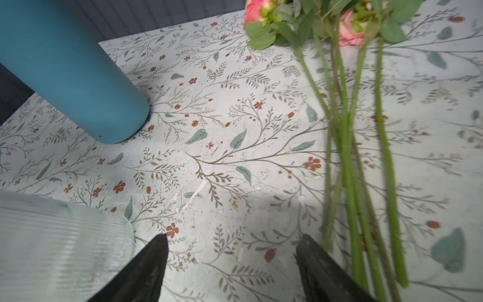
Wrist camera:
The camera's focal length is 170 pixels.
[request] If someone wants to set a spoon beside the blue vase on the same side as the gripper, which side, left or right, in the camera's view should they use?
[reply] right
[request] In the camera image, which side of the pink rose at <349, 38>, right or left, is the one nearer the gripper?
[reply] left
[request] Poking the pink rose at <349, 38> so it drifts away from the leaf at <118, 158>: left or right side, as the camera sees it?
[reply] left
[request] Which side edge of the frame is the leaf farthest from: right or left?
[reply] right
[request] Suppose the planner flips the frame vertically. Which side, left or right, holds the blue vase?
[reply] left
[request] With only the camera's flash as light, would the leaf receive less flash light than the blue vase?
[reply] yes
